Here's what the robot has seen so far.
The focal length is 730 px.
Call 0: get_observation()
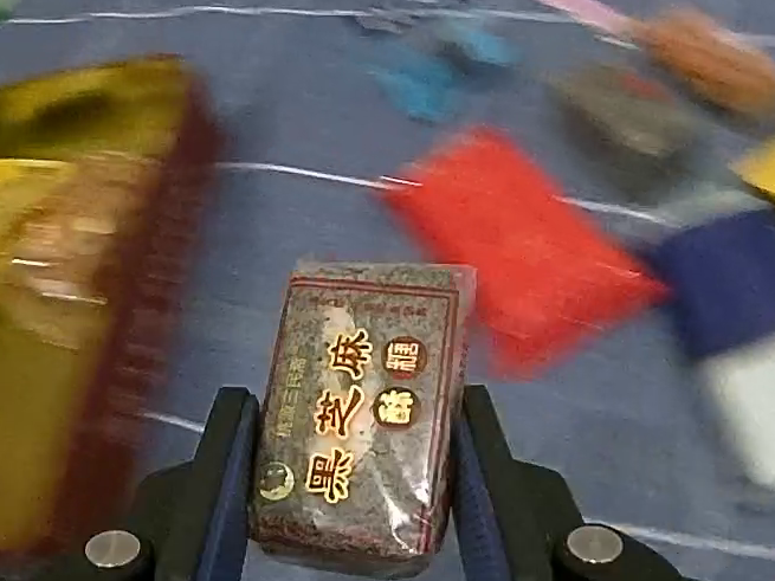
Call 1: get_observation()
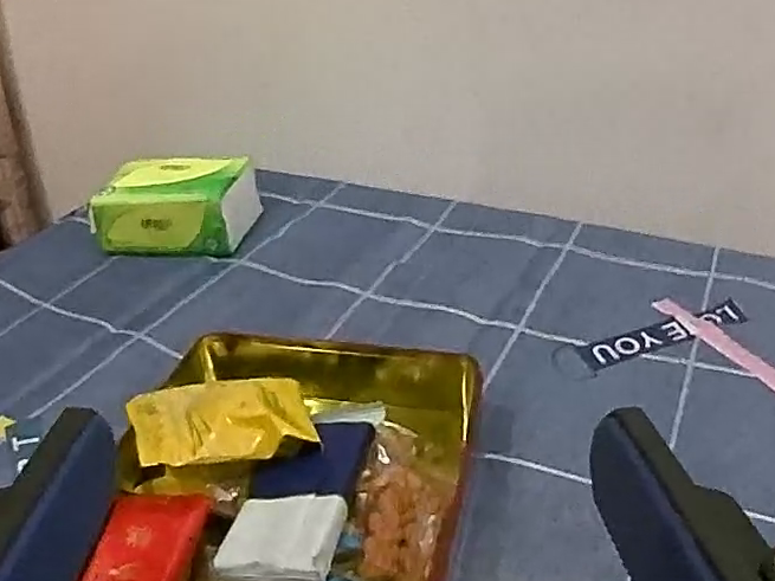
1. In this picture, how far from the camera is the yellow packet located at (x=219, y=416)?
Roughly 35.2 centimeters.
